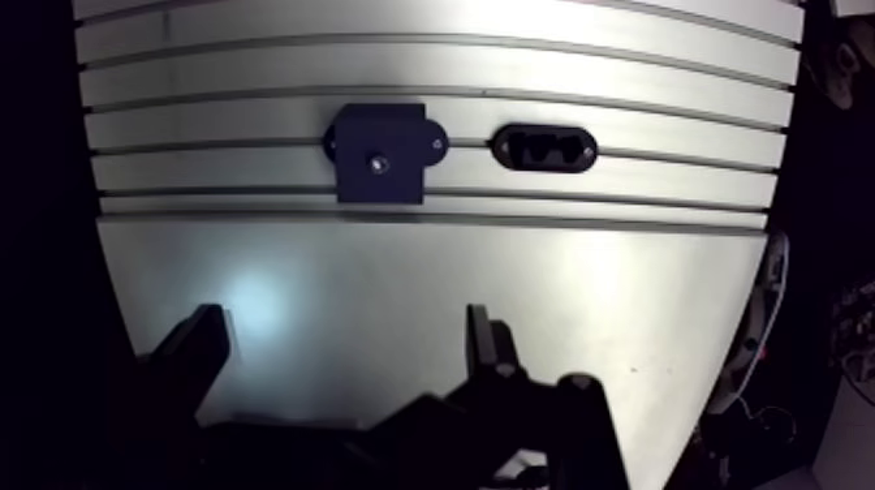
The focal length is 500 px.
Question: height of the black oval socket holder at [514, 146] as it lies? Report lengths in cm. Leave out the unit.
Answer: 3.6

